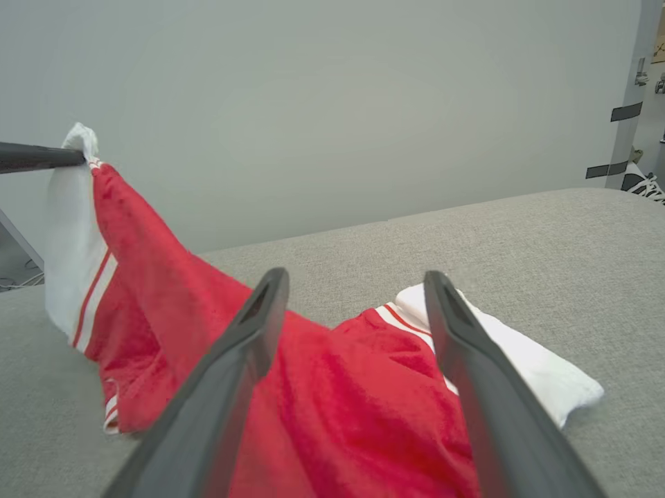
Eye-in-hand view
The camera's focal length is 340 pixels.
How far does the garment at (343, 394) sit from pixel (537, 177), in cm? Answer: Roughly 56.0 cm.
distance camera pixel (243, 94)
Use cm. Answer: Roughly 54.0 cm.
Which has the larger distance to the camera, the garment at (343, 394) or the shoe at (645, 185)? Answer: The shoe.
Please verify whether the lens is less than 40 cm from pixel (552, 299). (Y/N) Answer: Y.
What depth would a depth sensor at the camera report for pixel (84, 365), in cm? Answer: Roughly 30.0 cm.
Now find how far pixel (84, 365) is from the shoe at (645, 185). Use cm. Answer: Roughly 97.9 cm.
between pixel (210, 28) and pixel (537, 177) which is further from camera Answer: Pixel (537, 177).
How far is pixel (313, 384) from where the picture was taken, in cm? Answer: Roughly 19.1 cm.
